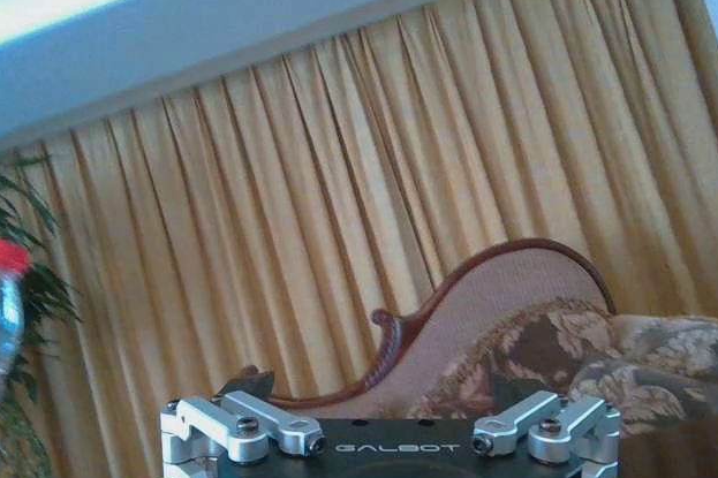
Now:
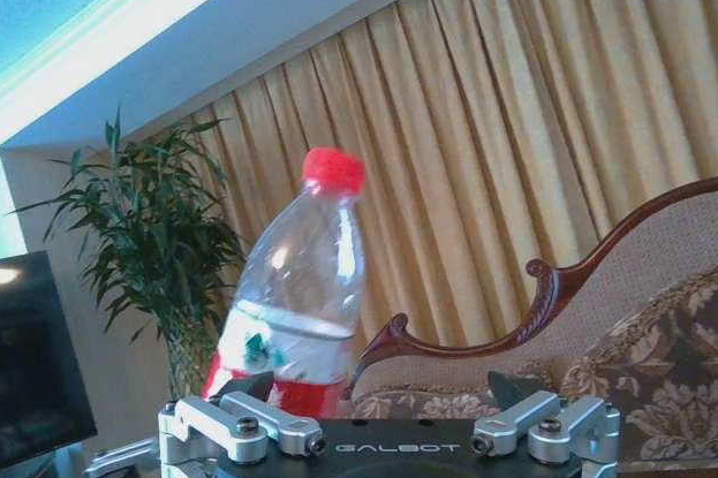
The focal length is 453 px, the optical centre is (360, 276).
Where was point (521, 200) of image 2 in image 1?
[368, 256]
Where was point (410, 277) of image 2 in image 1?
[263, 330]
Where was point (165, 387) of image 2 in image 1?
out of view
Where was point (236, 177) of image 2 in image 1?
[69, 222]
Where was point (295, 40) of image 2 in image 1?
[147, 86]
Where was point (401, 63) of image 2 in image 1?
[257, 122]
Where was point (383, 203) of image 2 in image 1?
[235, 255]
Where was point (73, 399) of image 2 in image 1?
out of view
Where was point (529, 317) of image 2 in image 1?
[375, 364]
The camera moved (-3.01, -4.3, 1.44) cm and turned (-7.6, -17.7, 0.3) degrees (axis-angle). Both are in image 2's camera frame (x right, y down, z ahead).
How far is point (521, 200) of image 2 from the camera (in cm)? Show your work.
Match in image 1: (368, 256)
Lens distortion: small
Corrected for the turn = (368, 256) rotated by (7.6, 17.7, -0.3) degrees = (515, 191)
Parallax in y = 191 - 200 = -9 px, too small to triangulate
Estimated depth ≈ 205.2 cm
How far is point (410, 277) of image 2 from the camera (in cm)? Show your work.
Match in image 1: (263, 330)
Lens distortion: small
Corrected for the turn = (263, 330) rotated by (7.6, 17.7, -0.3) degrees = (405, 269)
Parallax in y = 269 - 277 = -8 px, too small to triangulate
Estimated depth ≈ 234.8 cm
